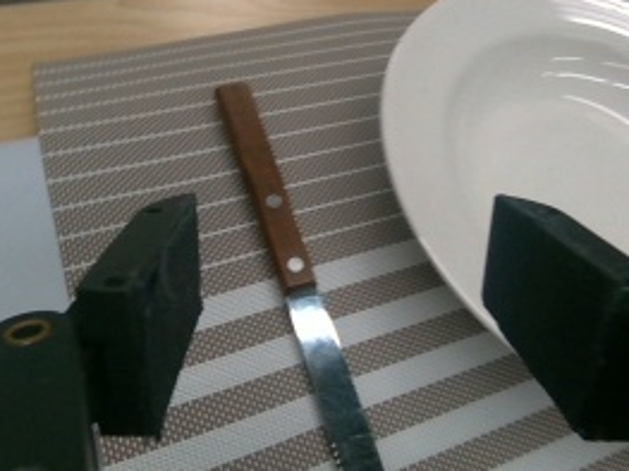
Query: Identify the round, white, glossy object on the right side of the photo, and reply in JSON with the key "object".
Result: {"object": "plate"}
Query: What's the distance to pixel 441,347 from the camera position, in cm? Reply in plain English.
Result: Pixel 441,347 has a depth from the camera of 20.3 cm.
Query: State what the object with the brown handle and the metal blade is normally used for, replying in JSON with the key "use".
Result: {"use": "cutting food"}
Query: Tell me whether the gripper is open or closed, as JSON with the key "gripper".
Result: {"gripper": "open"}
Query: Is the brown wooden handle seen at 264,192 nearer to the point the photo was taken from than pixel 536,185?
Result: Yes.
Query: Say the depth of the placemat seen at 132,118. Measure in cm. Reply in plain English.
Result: The distance between the lens and the placemat seen at 132,118 is 22.2 cm.
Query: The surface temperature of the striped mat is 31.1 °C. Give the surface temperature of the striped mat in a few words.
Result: 31.1 °C
